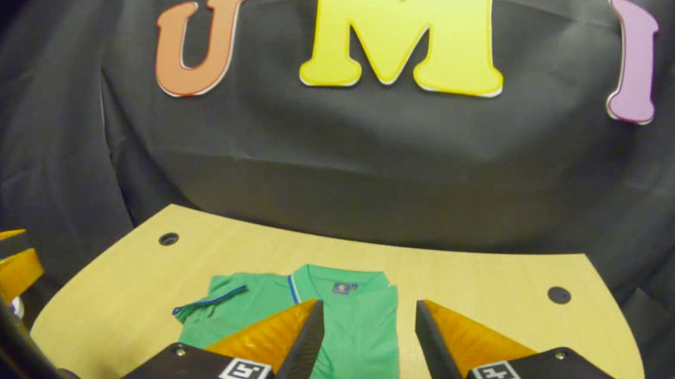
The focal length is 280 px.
1. Report the depth value at the black cloth wall at (380, 168). I need it in inches.
Approx. 19.3in
2. The neck label at (341, 287) is how far from the black cloth wall at (380, 168) (inches)?
Approx. 10.0in
3. Tell me the distance from the camera to point (449, 281). I need it in inches.
Approx. 17.5in
4. Determine the distance from point (427, 50) to the wooden table at (509, 296). I need it in inches.
Approx. 19.9in
5. How far away does the neck label at (341, 287) sit from the point where this was shot (inches)?
Approx. 17.9in
6. Can you tell how far point (341, 38) is from the camera (inches)?
Approx. 16.4in
